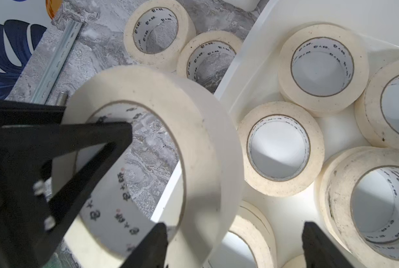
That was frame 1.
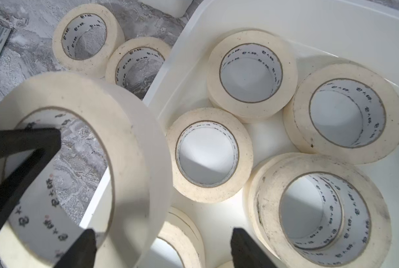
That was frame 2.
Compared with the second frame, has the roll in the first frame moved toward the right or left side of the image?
right
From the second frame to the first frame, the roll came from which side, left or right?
left
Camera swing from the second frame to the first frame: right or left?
left
